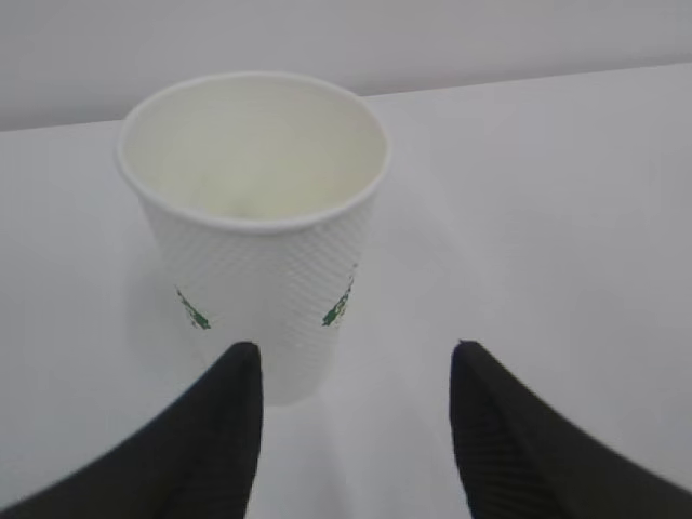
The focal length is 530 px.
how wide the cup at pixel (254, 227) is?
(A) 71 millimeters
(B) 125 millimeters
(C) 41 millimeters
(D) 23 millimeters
(A)
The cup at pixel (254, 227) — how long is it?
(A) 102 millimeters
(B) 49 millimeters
(A)
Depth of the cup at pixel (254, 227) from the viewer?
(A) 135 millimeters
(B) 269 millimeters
(A)
